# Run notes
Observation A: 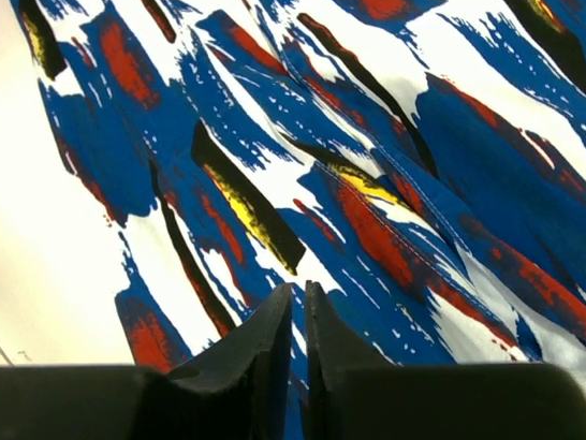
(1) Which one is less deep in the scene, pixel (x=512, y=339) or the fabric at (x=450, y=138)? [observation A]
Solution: pixel (x=512, y=339)
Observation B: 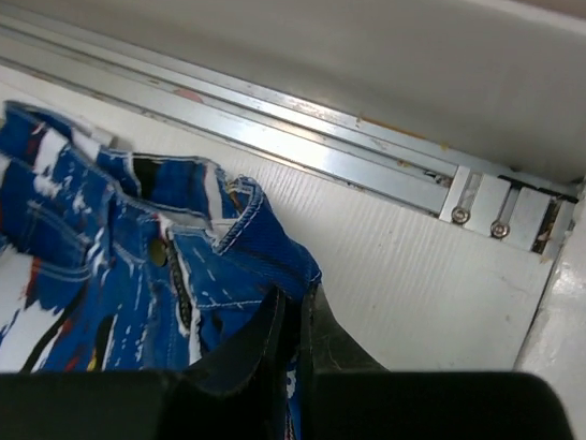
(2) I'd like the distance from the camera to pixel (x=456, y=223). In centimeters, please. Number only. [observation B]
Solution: 30.7
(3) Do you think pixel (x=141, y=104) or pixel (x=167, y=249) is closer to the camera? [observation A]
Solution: pixel (x=167, y=249)
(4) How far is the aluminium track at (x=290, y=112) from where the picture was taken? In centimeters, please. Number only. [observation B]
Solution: 35.5
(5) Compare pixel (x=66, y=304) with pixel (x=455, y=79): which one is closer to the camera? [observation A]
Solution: pixel (x=455, y=79)
